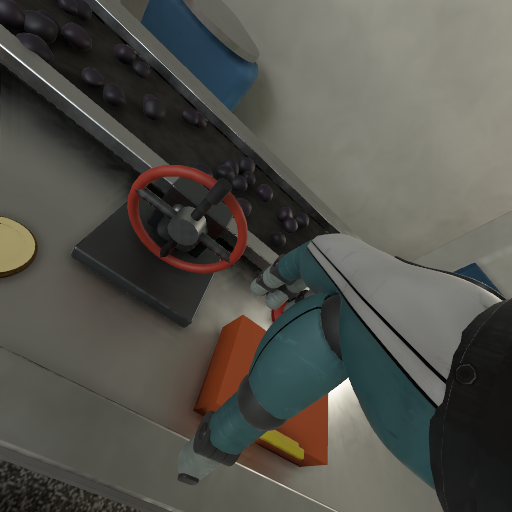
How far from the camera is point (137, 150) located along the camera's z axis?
1.808 ft

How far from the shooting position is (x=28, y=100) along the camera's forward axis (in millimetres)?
528

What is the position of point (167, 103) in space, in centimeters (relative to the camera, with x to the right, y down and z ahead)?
(-25.5, -44.0, 78.9)

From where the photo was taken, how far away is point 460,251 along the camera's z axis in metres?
2.299

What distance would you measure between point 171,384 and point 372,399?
0.433 metres

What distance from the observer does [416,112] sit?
6.850ft

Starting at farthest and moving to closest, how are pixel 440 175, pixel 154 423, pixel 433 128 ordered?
1. pixel 440 175
2. pixel 433 128
3. pixel 154 423

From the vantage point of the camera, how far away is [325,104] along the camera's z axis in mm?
2175

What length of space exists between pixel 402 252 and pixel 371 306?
3.187 metres

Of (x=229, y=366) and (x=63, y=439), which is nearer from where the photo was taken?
(x=63, y=439)

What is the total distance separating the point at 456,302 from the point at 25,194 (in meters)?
0.564

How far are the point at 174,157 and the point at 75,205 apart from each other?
277 millimetres

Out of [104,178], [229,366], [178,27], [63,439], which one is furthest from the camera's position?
[178,27]

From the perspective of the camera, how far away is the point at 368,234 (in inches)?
111.19

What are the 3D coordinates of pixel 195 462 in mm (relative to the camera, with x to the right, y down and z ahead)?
(-27, 90, 120)

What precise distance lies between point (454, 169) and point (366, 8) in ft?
4.542

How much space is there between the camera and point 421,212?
2.568 meters

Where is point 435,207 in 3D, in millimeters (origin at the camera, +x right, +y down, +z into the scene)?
(1647, -445, 2512)

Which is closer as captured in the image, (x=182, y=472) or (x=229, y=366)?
(x=182, y=472)

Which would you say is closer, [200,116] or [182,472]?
[182,472]

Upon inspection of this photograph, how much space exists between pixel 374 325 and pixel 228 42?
184.3cm

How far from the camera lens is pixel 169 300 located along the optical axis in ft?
1.539

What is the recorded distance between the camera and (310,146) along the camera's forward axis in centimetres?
239.6
